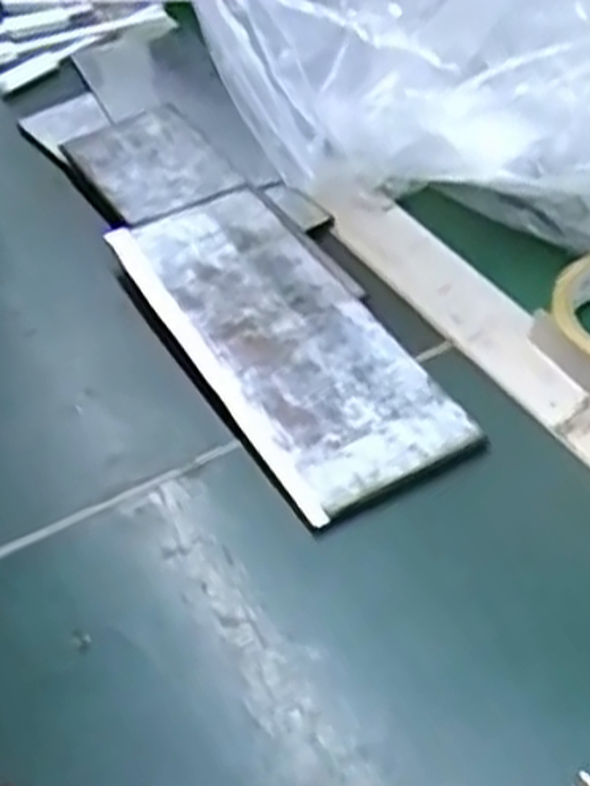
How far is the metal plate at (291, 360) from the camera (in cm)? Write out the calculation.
Endpoints: (190, 207), (395, 484)
Physical size ≈ 15.8 cm
Size in the image = √((395 − 190)² + (484 − 207)²) = 345 px
Focal length ≈ 1100 px
Depth = focal length × physical size / size in the image = 1100 × 15.8 / 345 = 50.4 cm
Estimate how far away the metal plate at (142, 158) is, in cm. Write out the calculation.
Endpoints: (61, 145), (244, 183)
Physical size ≈ 10.3 cm
Size in the image = √((244 − 61)² + (183 − 145)²) = 187 px
Depth = focal length × physical size / size in the image = 1100 × 10.3 / 187 = 60.6 cm
